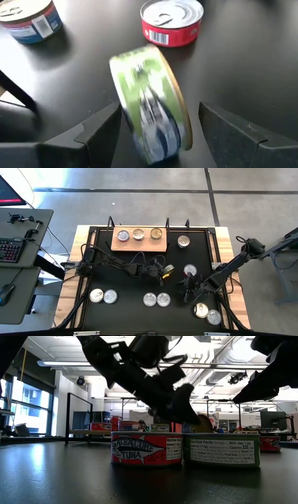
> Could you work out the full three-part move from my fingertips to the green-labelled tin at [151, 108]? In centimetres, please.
0.8 centimetres to the left, 1.1 centimetres up, 1.7 centimetres back
